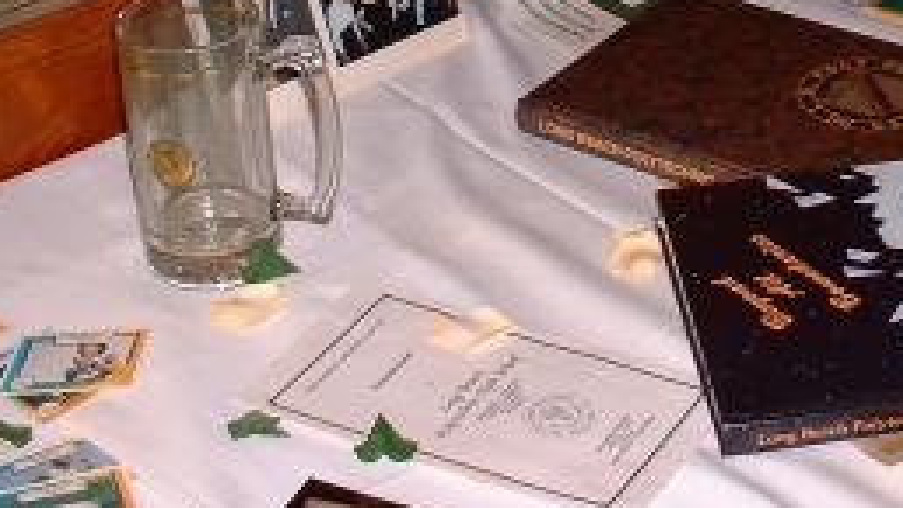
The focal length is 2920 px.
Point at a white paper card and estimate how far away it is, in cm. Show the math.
Pixel: (498, 408)
Edge pixels: (285, 362), (694, 446)
Apparent size = sqrt((694 - 285)^2 + (446 - 362)^2) = 418 px
Physical size: about 22.3 cm
Depth = focal length * physical size / apparent size = 2920 * 22.3 / 418 = 155.8 cm
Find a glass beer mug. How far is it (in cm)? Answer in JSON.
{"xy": [215, 131], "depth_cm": 170.0}
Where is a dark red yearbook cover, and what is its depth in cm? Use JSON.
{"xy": [750, 92], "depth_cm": 180.0}
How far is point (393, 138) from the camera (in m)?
1.806
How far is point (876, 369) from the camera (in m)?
1.538
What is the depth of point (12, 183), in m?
1.781
